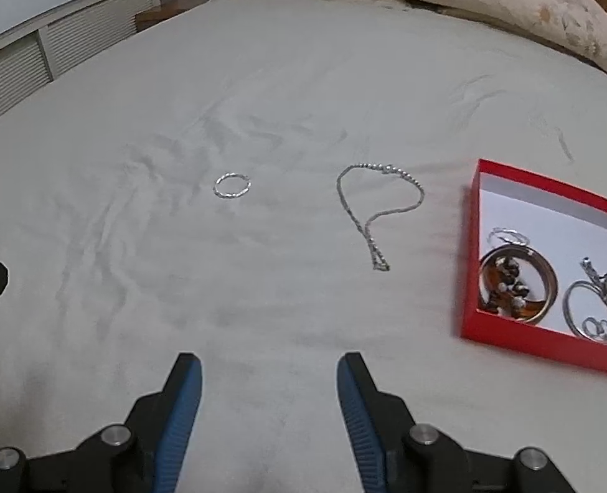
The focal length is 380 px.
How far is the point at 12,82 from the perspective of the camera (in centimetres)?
107.4

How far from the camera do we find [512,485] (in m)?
0.061

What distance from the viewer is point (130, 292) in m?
0.299

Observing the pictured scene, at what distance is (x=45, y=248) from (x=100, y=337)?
0.147 meters

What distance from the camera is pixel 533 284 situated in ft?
0.984

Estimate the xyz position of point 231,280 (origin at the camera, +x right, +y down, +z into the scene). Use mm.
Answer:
(-59, 28, 309)

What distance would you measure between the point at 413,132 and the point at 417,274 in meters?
0.246

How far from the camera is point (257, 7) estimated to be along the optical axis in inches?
42.71

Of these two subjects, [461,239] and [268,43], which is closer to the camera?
[461,239]

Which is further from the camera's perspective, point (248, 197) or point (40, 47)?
point (40, 47)

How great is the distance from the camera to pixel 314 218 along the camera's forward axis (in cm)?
35.9

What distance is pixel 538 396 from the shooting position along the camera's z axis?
0.757 ft

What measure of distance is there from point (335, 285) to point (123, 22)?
1.889 meters

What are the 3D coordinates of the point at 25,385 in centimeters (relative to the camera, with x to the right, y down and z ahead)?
(-21.9, 11.0, 23.1)

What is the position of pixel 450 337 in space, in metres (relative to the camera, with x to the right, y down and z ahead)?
(0.113, 0.068, 0.272)

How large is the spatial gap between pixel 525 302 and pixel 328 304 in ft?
0.536

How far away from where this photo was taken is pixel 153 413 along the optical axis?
83mm

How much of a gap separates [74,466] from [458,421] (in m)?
0.237

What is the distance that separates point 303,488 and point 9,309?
304mm

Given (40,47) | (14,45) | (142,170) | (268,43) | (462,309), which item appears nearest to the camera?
(462,309)

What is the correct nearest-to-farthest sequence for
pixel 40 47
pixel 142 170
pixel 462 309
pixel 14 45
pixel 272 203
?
1. pixel 462 309
2. pixel 272 203
3. pixel 142 170
4. pixel 14 45
5. pixel 40 47

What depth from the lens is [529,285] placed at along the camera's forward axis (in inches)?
11.82

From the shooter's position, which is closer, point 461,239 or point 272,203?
point 461,239
